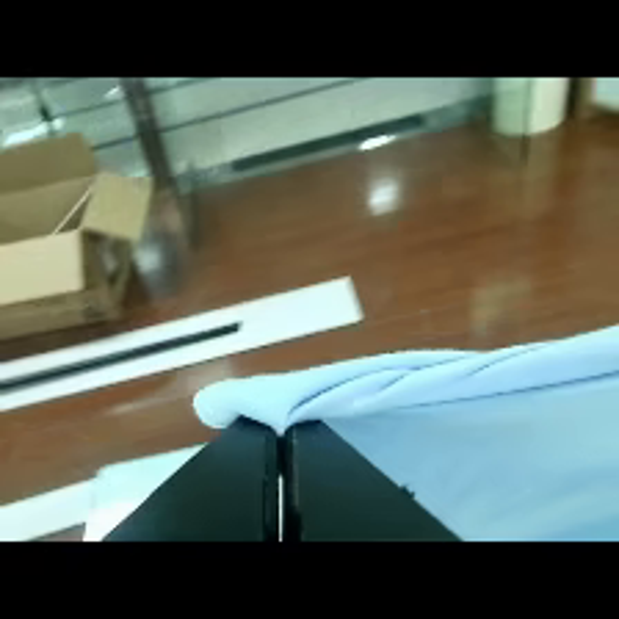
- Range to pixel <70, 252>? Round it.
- Looks like 74 centimeters.
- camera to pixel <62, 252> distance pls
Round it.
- Its depth is about 73 centimeters.
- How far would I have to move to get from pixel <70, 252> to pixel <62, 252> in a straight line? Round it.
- Close to 1 centimeter.
